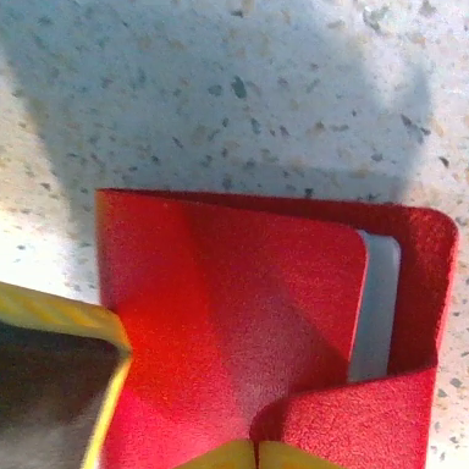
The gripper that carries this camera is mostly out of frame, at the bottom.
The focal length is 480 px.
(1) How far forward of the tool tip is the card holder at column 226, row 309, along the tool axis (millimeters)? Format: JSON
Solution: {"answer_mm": 26}
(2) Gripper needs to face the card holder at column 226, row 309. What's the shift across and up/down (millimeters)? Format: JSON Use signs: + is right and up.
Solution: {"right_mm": -7, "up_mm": 21}
